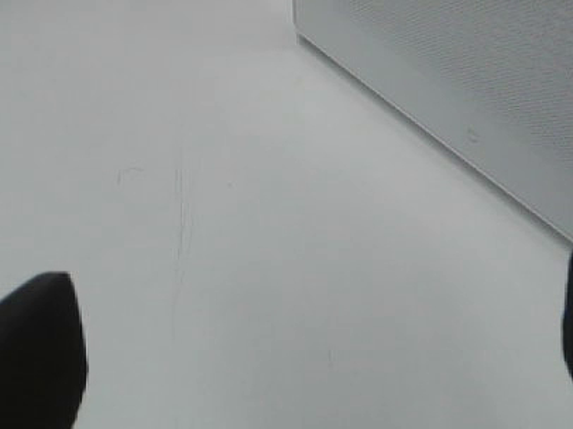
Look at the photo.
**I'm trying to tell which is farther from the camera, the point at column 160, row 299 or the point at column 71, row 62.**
the point at column 71, row 62

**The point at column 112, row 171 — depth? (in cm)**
47.3 cm

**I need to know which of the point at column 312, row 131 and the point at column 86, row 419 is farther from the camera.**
the point at column 312, row 131

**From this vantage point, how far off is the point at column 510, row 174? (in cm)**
42.8 cm

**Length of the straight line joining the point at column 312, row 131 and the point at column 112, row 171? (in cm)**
13.8 cm

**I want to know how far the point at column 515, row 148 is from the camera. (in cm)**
40.5 cm

